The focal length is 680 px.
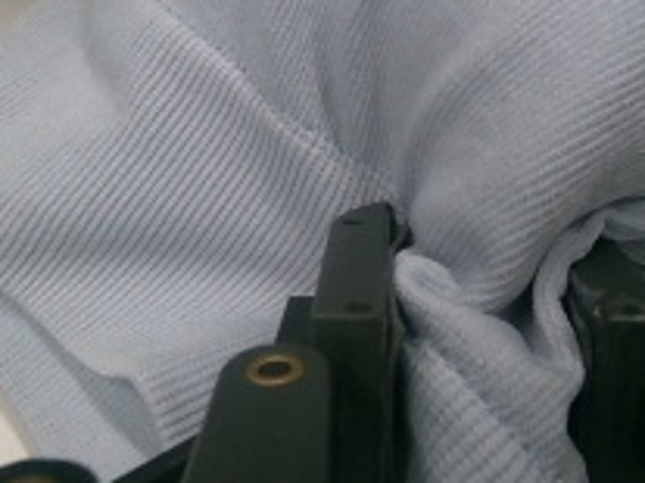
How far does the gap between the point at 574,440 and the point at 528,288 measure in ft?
0.058

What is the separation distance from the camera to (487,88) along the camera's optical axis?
0.074 metres

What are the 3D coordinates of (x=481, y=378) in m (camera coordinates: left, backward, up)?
(-0.017, -0.070, -0.014)

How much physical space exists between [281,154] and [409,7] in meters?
0.028

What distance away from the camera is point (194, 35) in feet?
0.335

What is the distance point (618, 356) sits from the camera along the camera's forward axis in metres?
0.067

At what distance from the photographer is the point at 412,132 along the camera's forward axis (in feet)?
0.275

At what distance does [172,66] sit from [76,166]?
2.1 centimetres

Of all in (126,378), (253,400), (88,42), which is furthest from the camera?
(88,42)

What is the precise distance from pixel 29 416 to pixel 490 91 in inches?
2.98

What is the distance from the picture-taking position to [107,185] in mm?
103

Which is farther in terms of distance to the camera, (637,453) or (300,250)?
(300,250)

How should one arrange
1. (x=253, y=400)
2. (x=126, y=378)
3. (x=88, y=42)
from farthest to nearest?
(x=88, y=42) → (x=126, y=378) → (x=253, y=400)

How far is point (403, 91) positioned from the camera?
0.085m

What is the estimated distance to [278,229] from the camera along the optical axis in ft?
0.330

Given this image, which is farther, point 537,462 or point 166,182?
point 166,182

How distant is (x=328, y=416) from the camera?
62 mm

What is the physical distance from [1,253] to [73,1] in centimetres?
5.2

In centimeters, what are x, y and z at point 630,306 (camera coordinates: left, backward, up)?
(-3.3, -6.8, -0.7)

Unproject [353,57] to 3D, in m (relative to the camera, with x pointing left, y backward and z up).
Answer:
(-0.004, -0.088, 0.024)

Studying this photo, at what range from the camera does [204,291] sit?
0.103 metres

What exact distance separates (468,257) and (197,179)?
1.74 inches

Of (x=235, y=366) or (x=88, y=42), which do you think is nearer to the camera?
(x=235, y=366)
